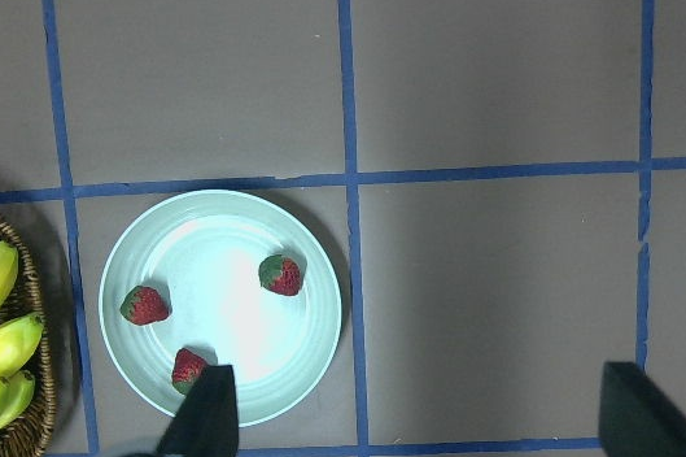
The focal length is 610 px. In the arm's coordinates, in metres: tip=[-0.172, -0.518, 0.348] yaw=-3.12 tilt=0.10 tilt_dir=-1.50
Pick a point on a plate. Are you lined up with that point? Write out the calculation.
Plate: pixel (197, 248)
Spot straight below the gripper: (399, 233)
Error right in the image ≈ -0.168 m
Error up in the image ≈ -0.010 m
Image right, in the arm's axes = (cos(yaw), sin(yaw)) = (cos(-3.12), sin(-3.12)) = (-1.000, -0.022)
Image up, in the arm's axes = (-sin(yaw), cos(yaw)) = (0.022, -1.000)
Move = error right * image right + error up * image up = -0.168 * (-1.000, -0.022) + (-0.010) * (0.022, -1.000) = (0.168, 0.014) m
Goal = tip + move = (-0.172, -0.518) + (0.168, 0.014) = (-0.004, -0.504) m
Length of the move = sqrt(0.168^2 + 0.014^2) = 0.169 m
Lined up (within 0.02 m)? 0.169 >= 0.02, so no
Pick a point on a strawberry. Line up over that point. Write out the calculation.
Strawberry: pixel (143, 307)
Spot straight below the gripper: (399, 233)
Error right in the image ≈ -0.208 m
Error up in the image ≈ -0.056 m
Image right, in the arm's axes = (cos(yaw), sin(yaw)) = (cos(-3.12), sin(-3.12)) = (-1.000, -0.022)
Image up, in the arm's axes = (-sin(yaw), cos(yaw)) = (0.022, -1.000)
Move = error right * image right + error up * image up = -0.208 * (-1.000, -0.022) + (-0.056) * (0.022, -1.000) = (0.207, 0.061) m
Goal = tip + move = (-0.172, -0.518) + (0.207, 0.061) = (0.035, -0.457) m
Length of the move = sqrt(0.207^2 + 0.061^2) = 0.216 m
Lined up to begin with (within 0.02 m)? 0.216 >= 0.02, so no
